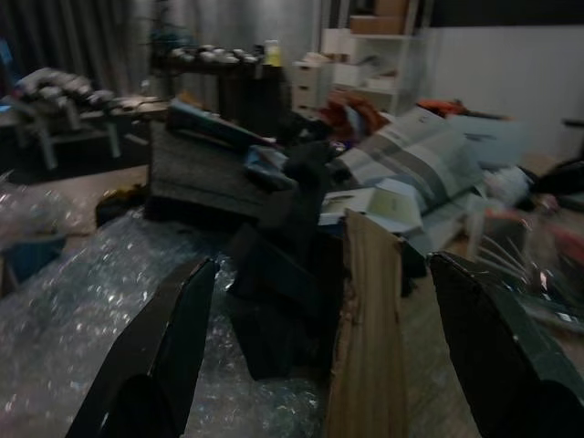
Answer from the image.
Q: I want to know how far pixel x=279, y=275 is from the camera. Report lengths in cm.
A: Pixel x=279, y=275 sits about 18.7 cm away.
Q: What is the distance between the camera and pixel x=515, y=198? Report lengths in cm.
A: Roughly 42.5 cm from the viewpoint.
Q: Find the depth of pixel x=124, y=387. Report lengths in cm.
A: Pixel x=124, y=387 sits about 6.1 cm away.
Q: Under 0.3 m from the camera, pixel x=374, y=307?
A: Yes
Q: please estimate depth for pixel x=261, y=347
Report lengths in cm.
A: That's 17.2 cm.
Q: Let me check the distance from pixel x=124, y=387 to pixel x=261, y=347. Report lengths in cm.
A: Best guess: 11.6 cm.
